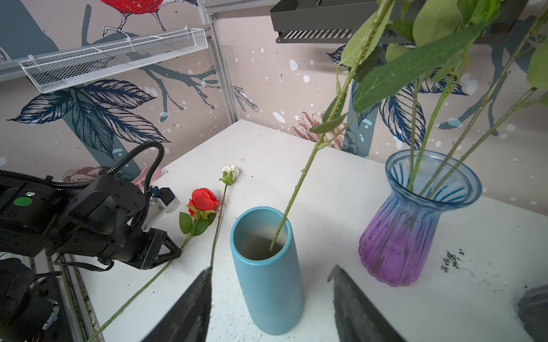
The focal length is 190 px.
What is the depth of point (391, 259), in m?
0.315
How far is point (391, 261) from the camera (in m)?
0.317
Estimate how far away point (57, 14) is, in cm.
47.1
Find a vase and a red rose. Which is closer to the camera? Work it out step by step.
Vase: at (396, 238), depth: about 29.2 cm
Red rose: at (204, 201), depth: about 49.0 cm
Comparison: 29.2 < 49.0
Closer: vase
